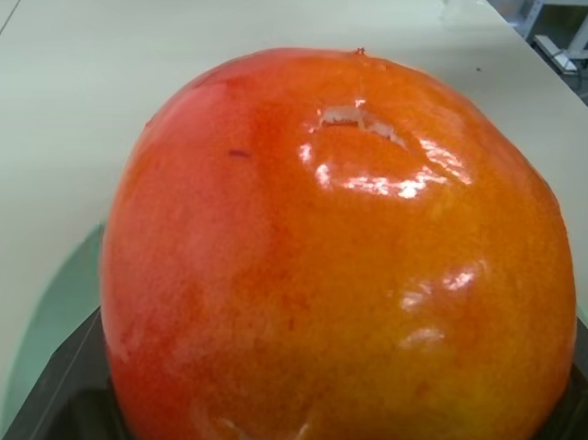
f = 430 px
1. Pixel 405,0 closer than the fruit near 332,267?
no
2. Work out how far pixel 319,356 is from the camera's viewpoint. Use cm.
5.1 centimetres
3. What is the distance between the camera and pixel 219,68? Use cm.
6.5 centimetres
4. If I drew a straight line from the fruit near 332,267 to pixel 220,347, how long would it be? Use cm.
1.7 centimetres
